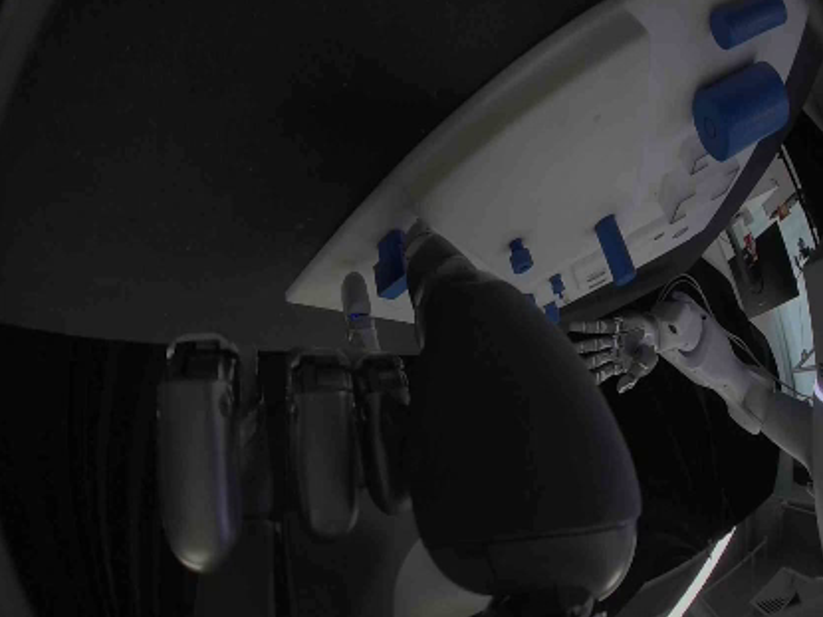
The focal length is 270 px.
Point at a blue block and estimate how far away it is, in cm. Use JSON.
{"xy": [615, 252], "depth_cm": 14.9}
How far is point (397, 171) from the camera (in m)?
0.112
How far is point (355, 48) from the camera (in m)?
0.069
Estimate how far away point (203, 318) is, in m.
0.164
